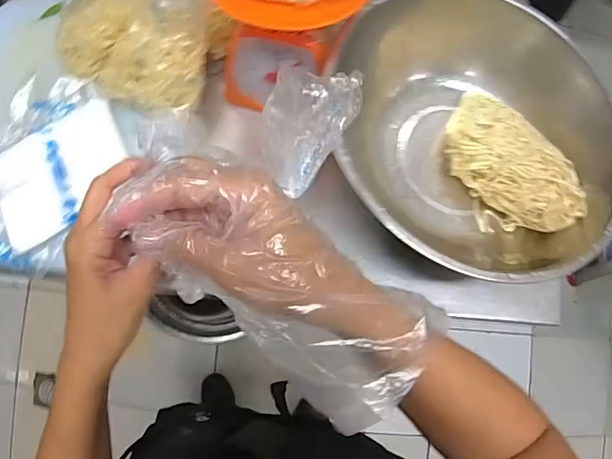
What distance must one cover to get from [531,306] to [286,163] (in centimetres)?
36.3

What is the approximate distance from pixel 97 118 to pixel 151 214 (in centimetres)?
35.1

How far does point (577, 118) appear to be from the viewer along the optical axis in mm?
483

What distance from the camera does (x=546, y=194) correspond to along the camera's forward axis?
1.573ft

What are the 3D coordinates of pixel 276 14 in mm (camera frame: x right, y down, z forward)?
(-25, -202, 439)

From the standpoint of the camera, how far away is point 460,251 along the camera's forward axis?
563mm

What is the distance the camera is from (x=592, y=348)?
1.359 m

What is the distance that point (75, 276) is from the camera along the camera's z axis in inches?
11.22

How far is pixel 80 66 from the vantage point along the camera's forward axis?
1.732ft

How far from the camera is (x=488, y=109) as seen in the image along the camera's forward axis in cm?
53.2

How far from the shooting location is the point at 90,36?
0.509m

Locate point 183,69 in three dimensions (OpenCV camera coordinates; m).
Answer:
(-0.126, -0.171, 0.498)

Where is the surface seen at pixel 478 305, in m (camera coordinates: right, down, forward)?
(0.193, 0.082, 0.532)

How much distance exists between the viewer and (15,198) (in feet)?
1.624
